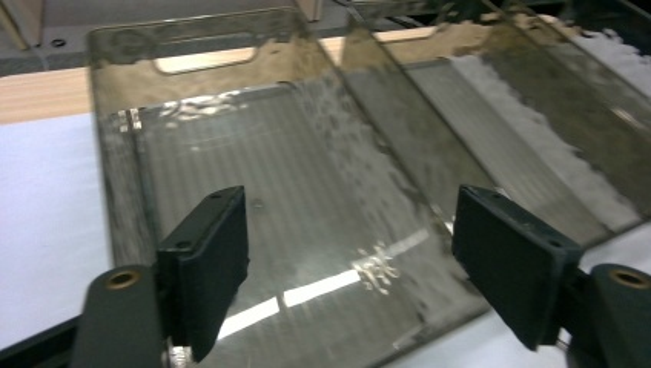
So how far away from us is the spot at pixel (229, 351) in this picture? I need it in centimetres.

Approx. 19.0 centimetres

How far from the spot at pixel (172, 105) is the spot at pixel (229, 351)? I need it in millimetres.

Approx. 213 millimetres

